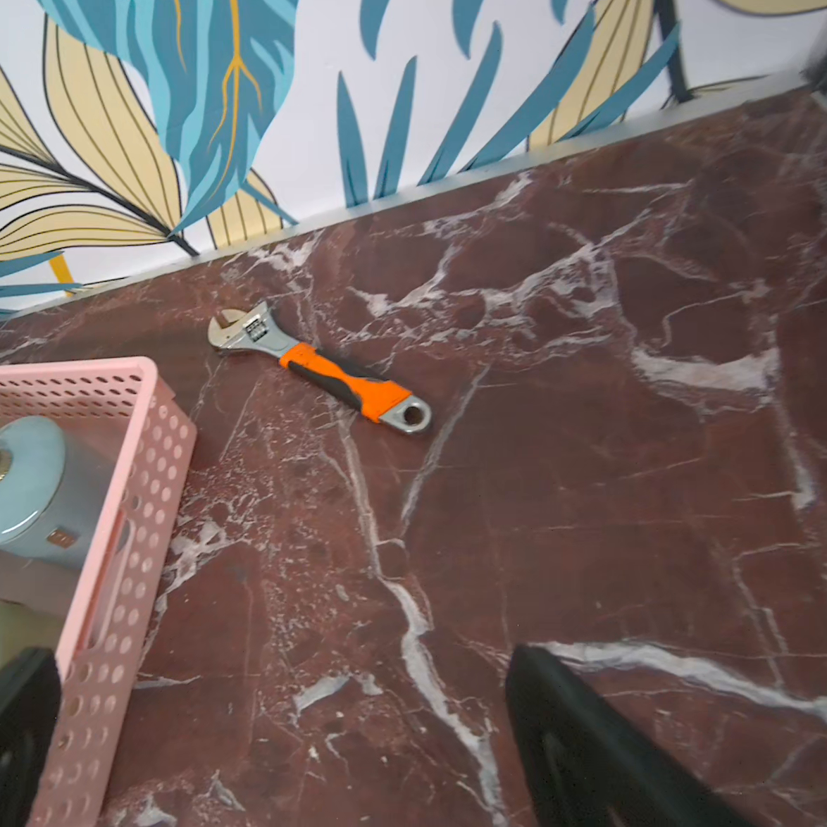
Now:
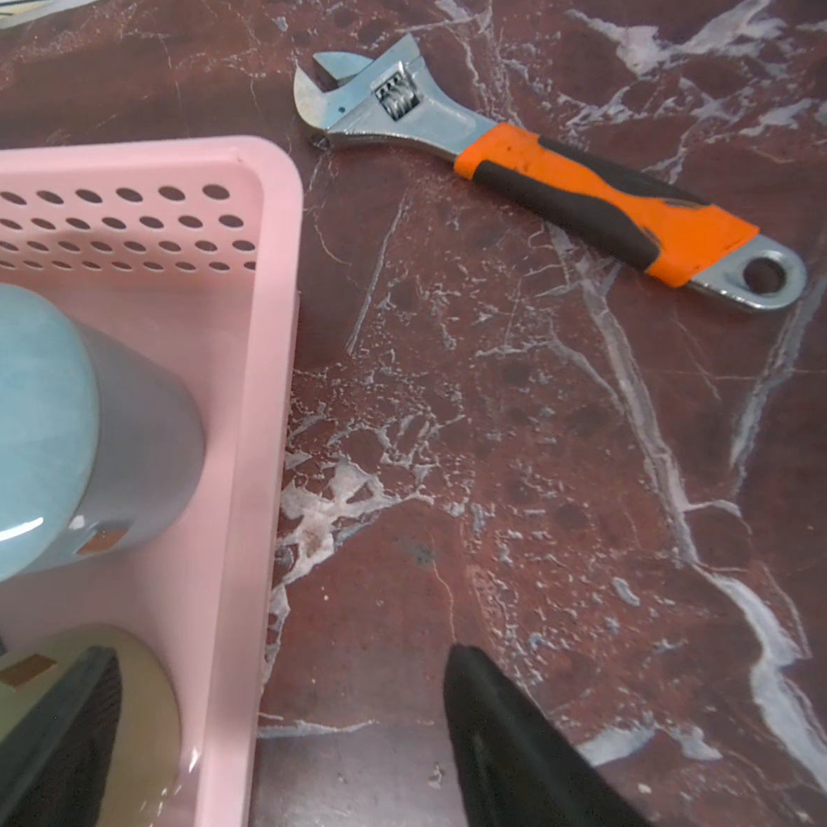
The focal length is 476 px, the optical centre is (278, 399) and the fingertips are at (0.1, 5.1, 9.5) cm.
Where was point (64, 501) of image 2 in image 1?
[41, 503]
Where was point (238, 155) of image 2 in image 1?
[138, 363]
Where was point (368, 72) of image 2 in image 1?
[244, 318]
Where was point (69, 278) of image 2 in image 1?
[84, 421]
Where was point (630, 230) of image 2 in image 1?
[350, 394]
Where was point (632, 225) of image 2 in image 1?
[350, 391]
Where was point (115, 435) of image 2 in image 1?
[71, 481]
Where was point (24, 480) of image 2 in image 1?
[27, 492]
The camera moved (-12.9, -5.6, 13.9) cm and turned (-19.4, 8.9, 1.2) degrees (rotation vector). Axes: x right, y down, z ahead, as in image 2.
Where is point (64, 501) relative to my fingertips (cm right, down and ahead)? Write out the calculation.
Same point in image 1: (41, 503)
Lens distortion: small
Without the rotation = (41, 503) rotated by (19.4, -8.9, -1.2) degrees = (-54, 348)
Disparity in y = 348 - 501 = -153 px
Pixels from centre = 348 - 399 = -51 px
Depth = (focal length · move down - pixels from centre · move ahead) / disparity = (476 · (-5.6) - (-51) · 13.9) / (-153) = (-2665.6 - (-708.9)) / (-153) = -1956.7 / (-153) = 12.8 cm
Right of the camera ≈ -5.8 cm
Down from the camera ≈ 2.5 cm
Offset = (right, down, depth) - fingertips = (-5.8, 2.5, 12.8) - (0.1, 5.1, 9.5) = (-5.9, -2.6, 3.3) cm
Would the fingertips close on that exact spot? no
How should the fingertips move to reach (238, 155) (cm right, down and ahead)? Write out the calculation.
Same point in image 1: (138, 363)
Lens distortion: small
Without the rotation = (138, 363) rotated by (19.4, -8.9, -1.2) degrees = (32, 186)
Disparity in x = 32 - 238 = -206 px
Pixels from centre = 32 - 278 = -246 px
Depth = (focal length · move right - pixels from centre · move ahead) / disparity = (476 · (-12.9) - (-246) · 13.9) / (-206) = (-6140.4 - (-3419.4)) / (-206) = -2721 / (-206) = 13.2 cm
Right of the camera ≈ -1.1 cm
Down from the camera ≈ -6.3 cm
Offset = (right, down, depth) - fingertips = (-1.1, -6.3, 13.2) - (0.1, 5.1, 9.5) = (-1.2, -11.4, 3.7) cm
Would the fingertips close on that exact spot? no
